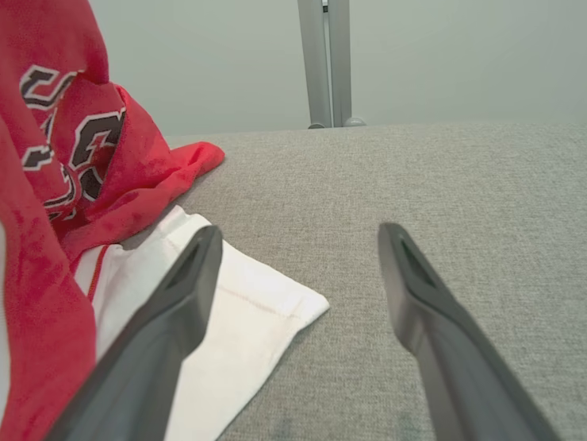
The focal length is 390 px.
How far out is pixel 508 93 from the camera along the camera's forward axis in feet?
1.99

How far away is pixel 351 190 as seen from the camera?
0.28 meters

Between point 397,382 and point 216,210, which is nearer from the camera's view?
point 397,382

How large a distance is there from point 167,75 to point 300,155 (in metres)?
0.44

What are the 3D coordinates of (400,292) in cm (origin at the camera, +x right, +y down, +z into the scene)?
(2.3, 1.6, 8.6)

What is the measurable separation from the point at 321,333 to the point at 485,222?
0.12 metres

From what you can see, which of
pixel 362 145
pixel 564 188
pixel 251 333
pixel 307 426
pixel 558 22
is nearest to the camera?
pixel 307 426

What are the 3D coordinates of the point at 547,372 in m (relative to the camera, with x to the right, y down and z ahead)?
(0.105, 0.063, 0.164)

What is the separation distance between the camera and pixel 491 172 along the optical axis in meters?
0.28

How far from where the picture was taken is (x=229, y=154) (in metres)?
0.35

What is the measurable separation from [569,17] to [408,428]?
621 millimetres

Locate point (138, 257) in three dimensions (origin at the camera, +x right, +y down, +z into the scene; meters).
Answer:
(-0.094, 0.022, 0.235)

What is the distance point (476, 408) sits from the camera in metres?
0.06

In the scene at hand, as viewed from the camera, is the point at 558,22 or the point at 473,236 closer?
the point at 473,236

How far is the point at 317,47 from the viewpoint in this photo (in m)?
0.61

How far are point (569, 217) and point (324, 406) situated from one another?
0.608 feet

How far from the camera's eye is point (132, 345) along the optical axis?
0.07 metres

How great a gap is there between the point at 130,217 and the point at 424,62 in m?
0.53

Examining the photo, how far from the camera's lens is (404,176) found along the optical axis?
11.29 inches

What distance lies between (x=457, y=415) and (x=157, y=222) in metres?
0.24

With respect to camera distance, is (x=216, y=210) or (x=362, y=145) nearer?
(x=216, y=210)

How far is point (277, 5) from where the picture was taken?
0.57 m

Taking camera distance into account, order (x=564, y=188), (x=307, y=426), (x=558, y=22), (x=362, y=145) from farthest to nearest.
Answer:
(x=558, y=22) > (x=362, y=145) > (x=564, y=188) > (x=307, y=426)
